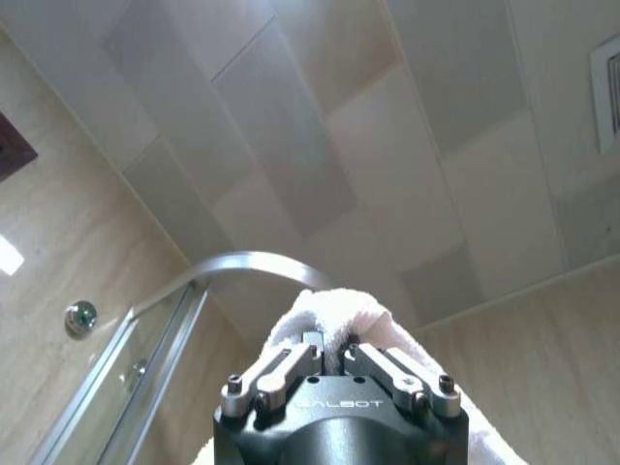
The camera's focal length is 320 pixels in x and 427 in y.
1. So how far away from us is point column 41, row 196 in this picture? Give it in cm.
116.3
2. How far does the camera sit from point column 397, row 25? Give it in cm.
99.2
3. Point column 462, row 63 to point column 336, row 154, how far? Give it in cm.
48.0
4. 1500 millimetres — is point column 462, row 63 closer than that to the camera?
yes
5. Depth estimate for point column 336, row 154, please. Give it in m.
1.223
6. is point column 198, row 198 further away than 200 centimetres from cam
no
